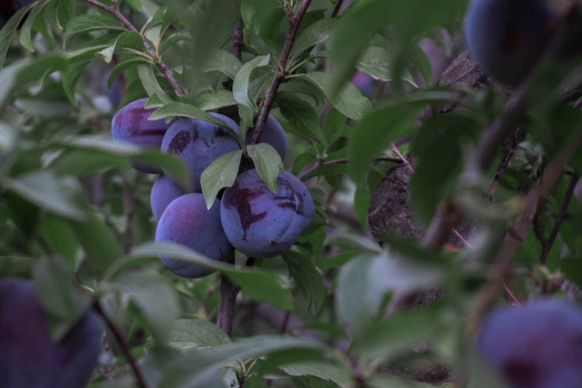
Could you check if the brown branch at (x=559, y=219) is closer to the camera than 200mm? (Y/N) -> N.
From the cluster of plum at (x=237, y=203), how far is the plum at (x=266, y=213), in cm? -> 1.6cm.
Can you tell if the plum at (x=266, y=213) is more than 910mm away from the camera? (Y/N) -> N.
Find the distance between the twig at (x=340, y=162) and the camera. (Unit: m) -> 0.596m.
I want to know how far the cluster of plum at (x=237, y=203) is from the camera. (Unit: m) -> 0.516m.
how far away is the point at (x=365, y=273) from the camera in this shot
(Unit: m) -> 0.348m.
